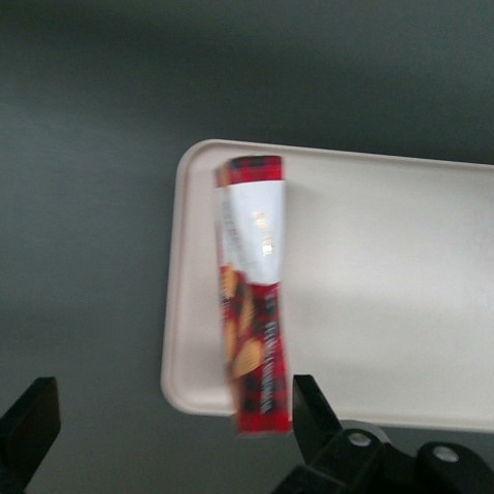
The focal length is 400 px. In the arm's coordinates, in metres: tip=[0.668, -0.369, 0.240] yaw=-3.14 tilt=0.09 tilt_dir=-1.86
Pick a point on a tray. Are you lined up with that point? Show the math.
Tray: pixel (406, 287)
Where the gripper would land: (182, 287)
Gap right in the image ≈ 0.222 m
Gap up in the image ≈ -0.003 m
Image right, in the arm's axes = (cos(yaw), sin(yaw)) = (cos(-3.14), sin(-3.14)) = (-1.000, -0.002)
Image up, in the arm's axes = (-sin(yaw), cos(yaw)) = (0.002, -1.000)
Move = gap right × image right + gap up × image up = 0.222 × (-1.000, -0.002) + (-0.003) × (0.002, -1.000) = (-0.222, 0.003) m
Target = tip + move = (0.668, -0.369) + (-0.222, 0.003) = (0.446, -0.366) m
Length of the move = √((-0.222)² + 0.003²) = 0.222 m
Lined up (within 0.02 m)? 0.222 ≥ 0.02, so no
